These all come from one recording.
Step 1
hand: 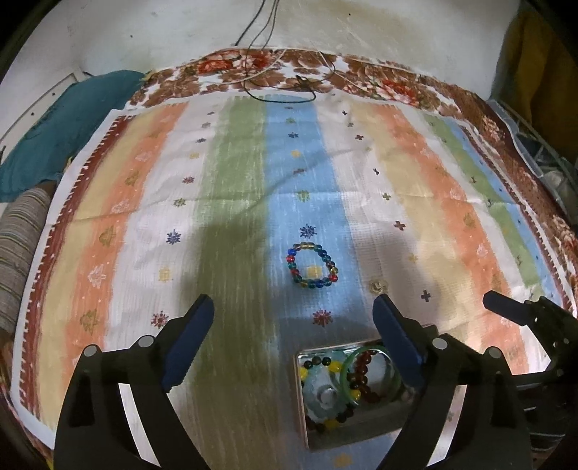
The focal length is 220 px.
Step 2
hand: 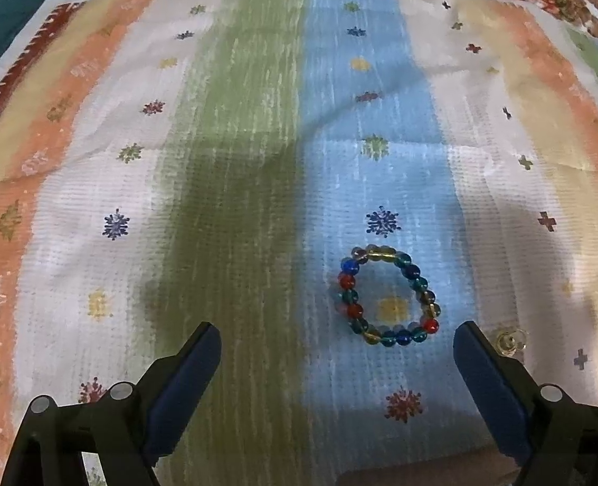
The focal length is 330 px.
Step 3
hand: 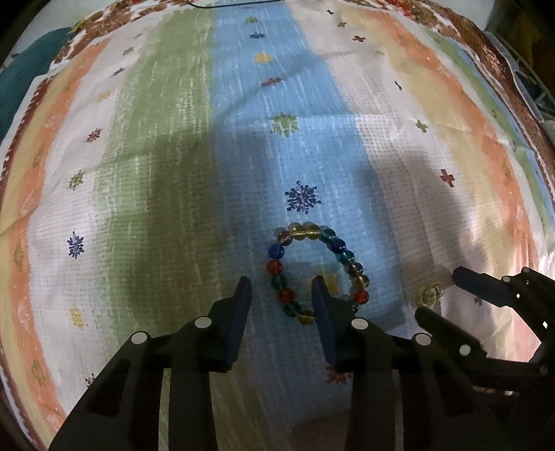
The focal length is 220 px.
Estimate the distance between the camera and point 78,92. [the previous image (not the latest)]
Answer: From the lens, point 78,92 is about 263 mm away.
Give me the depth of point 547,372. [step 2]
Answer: Measured from the camera, point 547,372 is 160 mm away.
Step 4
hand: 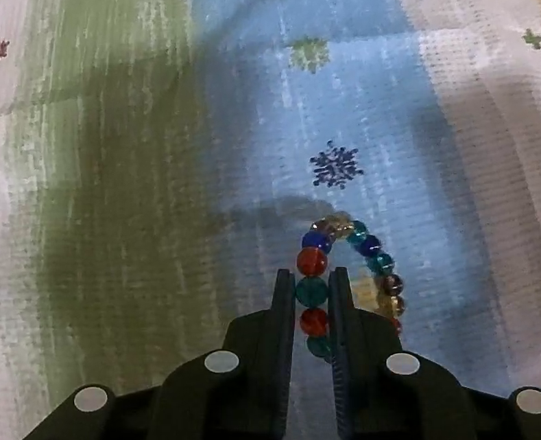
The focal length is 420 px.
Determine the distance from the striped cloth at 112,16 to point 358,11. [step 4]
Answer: distance from the striped cloth at 112,16 to point 358,11 is roughly 139 mm
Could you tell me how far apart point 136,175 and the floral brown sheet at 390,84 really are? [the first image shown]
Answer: The distance from point 136,175 to the floral brown sheet at 390,84 is 846 mm.
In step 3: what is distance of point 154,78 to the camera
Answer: In camera coordinates, point 154,78 has a depth of 167 mm.
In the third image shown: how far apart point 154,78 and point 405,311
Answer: Measured point to point, point 154,78 and point 405,311 are 315 mm apart.
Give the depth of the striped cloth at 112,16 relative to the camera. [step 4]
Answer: The picture puts the striped cloth at 112,16 at a depth of 208 mm.
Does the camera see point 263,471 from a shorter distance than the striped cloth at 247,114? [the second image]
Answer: Yes.
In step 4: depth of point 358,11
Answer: The estimated depth of point 358,11 from the camera is 202 mm.
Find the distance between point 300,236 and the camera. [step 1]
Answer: The depth of point 300,236 is 294 mm.
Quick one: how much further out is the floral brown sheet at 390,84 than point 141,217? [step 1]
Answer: Relative to point 141,217, the floral brown sheet at 390,84 is further back by 332 mm.
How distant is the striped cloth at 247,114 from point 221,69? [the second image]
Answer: The actual distance between point 221,69 and the striped cloth at 247,114 is close to 69 mm.
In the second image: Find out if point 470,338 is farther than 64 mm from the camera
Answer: Yes.
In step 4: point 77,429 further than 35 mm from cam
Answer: Yes.
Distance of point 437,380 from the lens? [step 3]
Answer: The distance between the lens and point 437,380 is 42 mm.
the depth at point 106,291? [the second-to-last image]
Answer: The camera is separated from point 106,291 by 112 mm.
